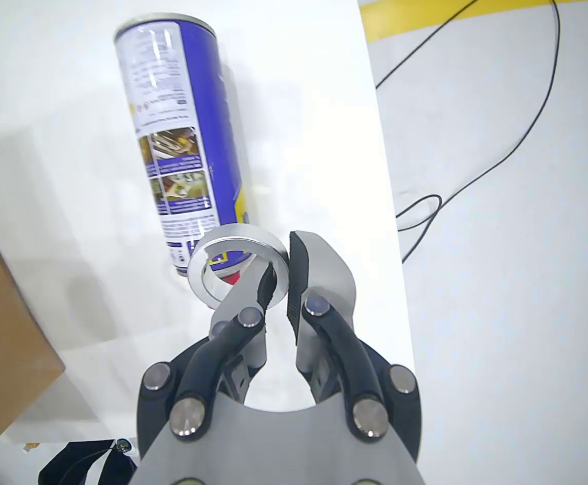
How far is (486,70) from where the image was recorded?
0.68 meters

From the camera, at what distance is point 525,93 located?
0.70 m

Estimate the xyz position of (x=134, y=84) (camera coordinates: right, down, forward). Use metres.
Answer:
(-0.093, -0.091, 0.133)

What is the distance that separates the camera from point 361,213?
22.9 cm

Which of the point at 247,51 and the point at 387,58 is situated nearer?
the point at 247,51

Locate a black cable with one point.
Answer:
(482,176)

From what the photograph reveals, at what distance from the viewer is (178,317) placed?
0.865 feet

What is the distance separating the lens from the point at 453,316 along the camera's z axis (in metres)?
0.91

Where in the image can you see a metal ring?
(240, 236)

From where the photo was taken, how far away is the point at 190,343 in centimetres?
27.4

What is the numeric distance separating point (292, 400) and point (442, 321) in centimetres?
83.2

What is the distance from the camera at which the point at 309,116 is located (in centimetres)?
20.5

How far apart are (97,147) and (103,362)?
248mm

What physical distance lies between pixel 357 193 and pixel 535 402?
59.47 inches

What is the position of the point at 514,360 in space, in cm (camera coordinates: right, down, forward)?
(88.7, 47.7, 96.6)

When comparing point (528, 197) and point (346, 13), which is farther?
point (528, 197)

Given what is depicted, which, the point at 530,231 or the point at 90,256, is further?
the point at 530,231

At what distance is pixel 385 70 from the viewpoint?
683 mm

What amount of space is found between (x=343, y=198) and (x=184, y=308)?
0.653 feet

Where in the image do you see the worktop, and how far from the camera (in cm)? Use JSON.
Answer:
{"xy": [301, 121], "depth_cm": 20.6}

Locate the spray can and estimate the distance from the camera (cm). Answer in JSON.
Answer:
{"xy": [183, 136], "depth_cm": 14.4}
